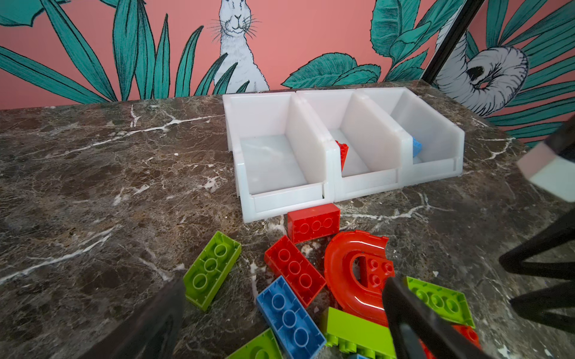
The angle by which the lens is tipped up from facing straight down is 42 degrees.
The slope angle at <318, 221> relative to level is 59 degrees.
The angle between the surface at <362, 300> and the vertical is 83 degrees.
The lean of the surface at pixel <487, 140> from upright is 90 degrees.
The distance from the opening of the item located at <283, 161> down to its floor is 8 centimetres.
